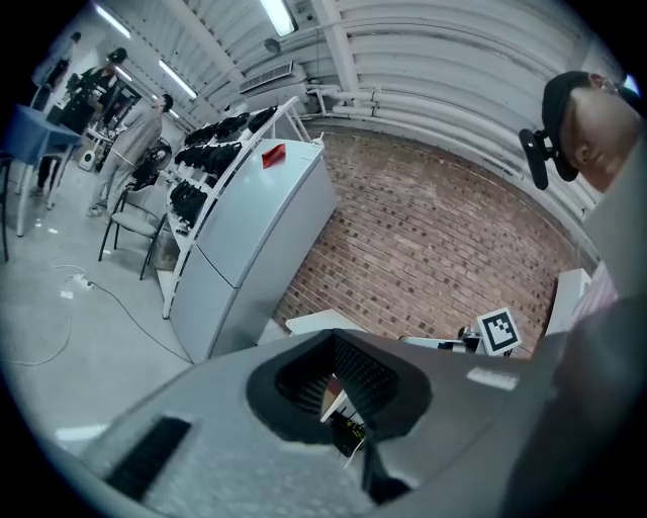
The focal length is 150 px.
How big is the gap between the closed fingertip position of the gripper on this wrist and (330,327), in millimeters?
713

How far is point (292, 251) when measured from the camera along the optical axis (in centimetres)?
98.4

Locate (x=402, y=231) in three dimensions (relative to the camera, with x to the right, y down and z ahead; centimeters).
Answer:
(56.8, -18.2, 107.9)

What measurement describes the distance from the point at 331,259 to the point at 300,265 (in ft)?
0.875

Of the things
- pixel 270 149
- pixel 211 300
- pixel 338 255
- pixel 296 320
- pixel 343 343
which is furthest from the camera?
pixel 338 255

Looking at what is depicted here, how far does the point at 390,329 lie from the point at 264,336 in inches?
39.85

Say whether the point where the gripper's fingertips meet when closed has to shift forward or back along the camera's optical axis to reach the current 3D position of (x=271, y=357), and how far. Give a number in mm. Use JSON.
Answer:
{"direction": "back", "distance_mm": 42}

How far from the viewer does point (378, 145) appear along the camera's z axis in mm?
1328

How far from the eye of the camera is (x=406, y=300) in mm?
962

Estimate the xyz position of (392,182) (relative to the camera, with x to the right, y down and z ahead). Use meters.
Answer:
(0.563, -0.631, 1.191)

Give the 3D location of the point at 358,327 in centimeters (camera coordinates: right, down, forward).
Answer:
(21.4, 50.8, 100.0)

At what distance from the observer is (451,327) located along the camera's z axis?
2.685ft

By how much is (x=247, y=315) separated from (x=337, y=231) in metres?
0.902

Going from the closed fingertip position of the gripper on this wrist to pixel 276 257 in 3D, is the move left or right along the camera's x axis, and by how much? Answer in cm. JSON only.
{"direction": "left", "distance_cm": 30.7}

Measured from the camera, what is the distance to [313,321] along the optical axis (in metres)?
0.714

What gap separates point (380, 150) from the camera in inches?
51.40

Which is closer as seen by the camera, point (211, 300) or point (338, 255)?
point (211, 300)

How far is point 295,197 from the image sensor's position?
29.41 inches

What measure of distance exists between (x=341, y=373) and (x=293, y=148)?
97.2cm

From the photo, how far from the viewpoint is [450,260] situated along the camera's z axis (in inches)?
36.33

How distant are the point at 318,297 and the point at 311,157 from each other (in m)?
0.950

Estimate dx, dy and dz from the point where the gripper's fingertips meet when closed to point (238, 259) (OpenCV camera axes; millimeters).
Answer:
(-447, -32, 572)

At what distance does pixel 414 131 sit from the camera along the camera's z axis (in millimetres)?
1071

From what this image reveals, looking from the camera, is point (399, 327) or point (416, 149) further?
point (416, 149)

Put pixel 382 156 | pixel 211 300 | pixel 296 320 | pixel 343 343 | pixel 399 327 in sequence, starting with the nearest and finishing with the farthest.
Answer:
pixel 343 343 → pixel 296 320 → pixel 211 300 → pixel 399 327 → pixel 382 156

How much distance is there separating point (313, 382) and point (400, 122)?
1816 mm

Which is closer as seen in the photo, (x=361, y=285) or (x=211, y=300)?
(x=211, y=300)
